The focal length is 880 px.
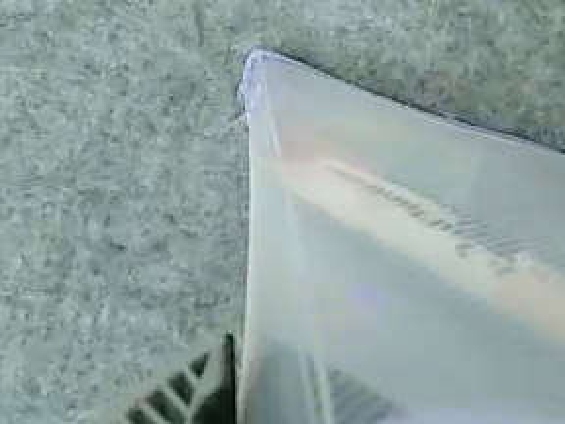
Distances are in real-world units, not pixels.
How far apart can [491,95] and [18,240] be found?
0.505 ft

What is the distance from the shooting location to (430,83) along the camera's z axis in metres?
0.283

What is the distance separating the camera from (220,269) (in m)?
0.270

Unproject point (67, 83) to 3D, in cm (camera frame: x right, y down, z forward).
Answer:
(-6.6, -3.9, 27.5)

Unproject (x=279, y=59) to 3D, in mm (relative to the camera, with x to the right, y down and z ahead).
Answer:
(-1, -48, 280)

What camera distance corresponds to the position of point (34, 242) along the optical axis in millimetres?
268

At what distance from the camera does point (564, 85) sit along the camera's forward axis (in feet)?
0.937

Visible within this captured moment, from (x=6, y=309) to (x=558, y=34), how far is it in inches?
7.63

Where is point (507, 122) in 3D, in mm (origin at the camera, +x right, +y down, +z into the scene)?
(72, -29, 282)

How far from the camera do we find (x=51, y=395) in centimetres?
26.2

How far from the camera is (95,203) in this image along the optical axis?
270mm

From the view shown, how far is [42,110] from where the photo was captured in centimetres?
27.3

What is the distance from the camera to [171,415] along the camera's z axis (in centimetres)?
11.5

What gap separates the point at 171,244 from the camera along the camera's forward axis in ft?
0.886
